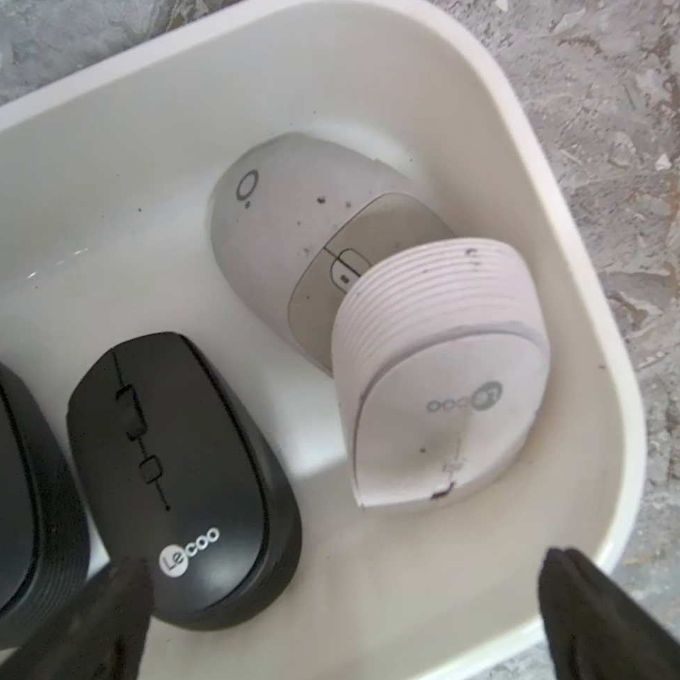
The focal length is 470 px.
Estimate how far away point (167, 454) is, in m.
0.15
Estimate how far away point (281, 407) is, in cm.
17.6
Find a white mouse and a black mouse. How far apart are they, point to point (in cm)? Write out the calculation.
White mouse: pixel (317, 210), depth ≈ 14.3 cm
Black mouse: pixel (190, 500), depth ≈ 14.8 cm
Offset in the image plane ≈ 9.3 cm
Depth offset = 14.8 − 14.3 = 0.5 cm
Distance = √(offset in the image plane² + depth offset²) = √(9.3² + 0.5²) = 9.3 cm
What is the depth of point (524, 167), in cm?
11.6
